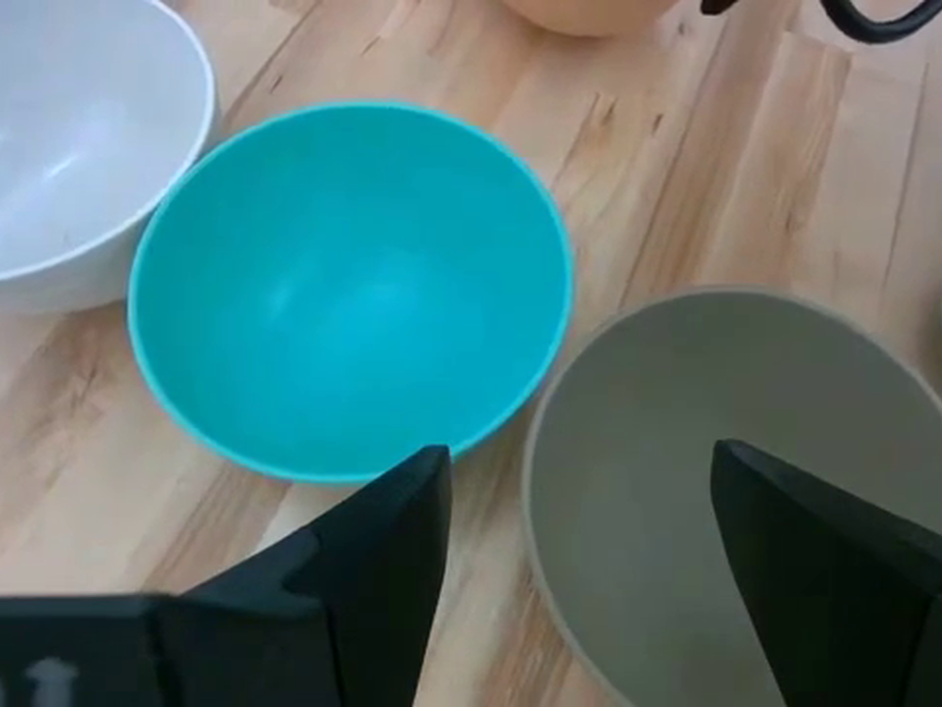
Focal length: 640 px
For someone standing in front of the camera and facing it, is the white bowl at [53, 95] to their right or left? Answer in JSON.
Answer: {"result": "right"}
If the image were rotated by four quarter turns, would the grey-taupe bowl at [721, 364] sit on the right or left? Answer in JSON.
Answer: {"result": "right"}
